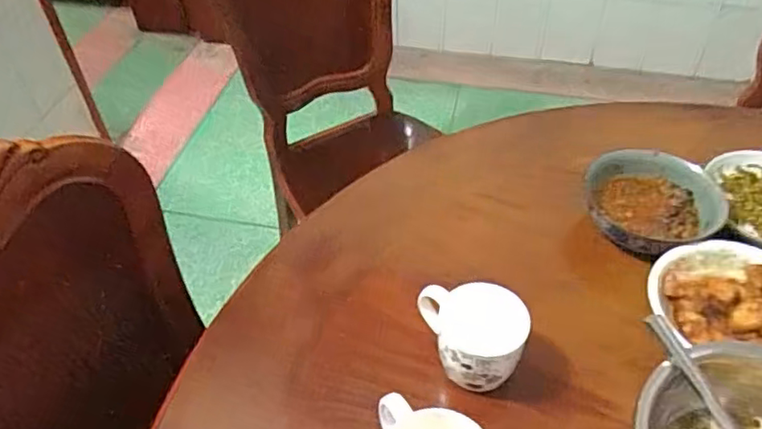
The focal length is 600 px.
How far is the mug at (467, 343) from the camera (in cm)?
58.5
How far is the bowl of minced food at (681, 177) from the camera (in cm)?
74.7
